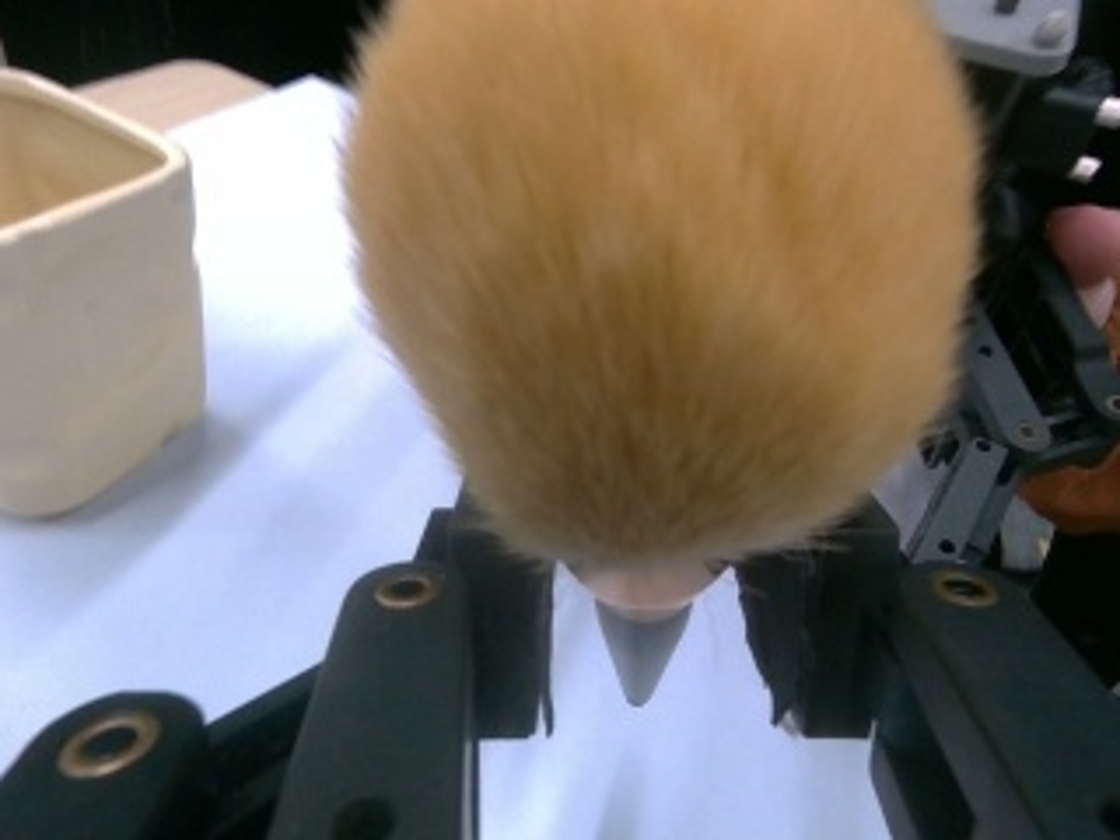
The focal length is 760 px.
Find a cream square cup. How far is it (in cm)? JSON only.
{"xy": [5, 278], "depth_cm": 18.6}
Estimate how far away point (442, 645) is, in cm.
6.6
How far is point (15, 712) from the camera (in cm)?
20.5
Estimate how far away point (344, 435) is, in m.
0.310
